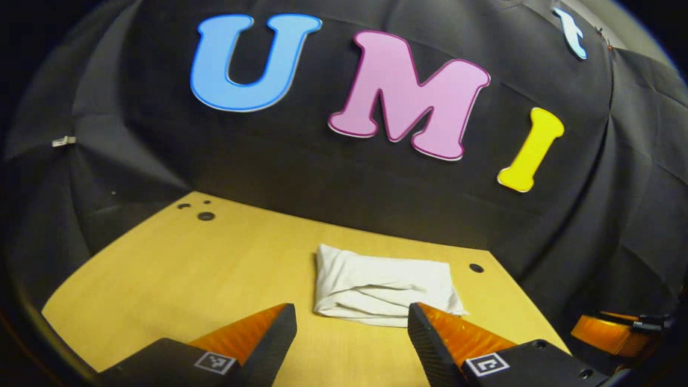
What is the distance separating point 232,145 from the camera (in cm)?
58.9

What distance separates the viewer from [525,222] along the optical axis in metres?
0.637

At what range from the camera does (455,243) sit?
0.708m

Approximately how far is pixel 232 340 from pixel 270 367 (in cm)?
2.4

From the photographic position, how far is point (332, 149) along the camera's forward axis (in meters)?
0.581

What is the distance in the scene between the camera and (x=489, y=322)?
399 mm

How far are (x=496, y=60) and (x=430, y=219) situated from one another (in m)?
0.551

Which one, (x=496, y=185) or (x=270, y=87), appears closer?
(x=270, y=87)

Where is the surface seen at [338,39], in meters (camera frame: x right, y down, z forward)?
(-0.017, -0.398, 0.437)

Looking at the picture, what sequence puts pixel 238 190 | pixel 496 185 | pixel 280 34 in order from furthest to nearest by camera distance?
1. pixel 238 190
2. pixel 496 185
3. pixel 280 34

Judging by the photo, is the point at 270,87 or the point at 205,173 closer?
the point at 270,87

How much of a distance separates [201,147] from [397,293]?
666 millimetres

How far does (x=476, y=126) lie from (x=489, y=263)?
0.515 m

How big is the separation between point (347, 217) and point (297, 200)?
0.157 metres

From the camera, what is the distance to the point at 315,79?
48.7cm

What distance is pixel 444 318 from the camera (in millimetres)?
113

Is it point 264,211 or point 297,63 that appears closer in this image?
point 297,63

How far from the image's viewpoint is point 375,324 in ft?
1.234

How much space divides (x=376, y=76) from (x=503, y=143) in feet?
1.269

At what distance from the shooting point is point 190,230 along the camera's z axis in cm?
51.1

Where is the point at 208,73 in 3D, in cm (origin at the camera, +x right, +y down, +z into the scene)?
(-34.6, -34.4, 46.0)

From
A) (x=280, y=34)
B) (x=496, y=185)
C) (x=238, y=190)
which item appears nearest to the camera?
(x=280, y=34)

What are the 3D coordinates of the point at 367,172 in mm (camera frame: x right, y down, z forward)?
(59, -63, 611)
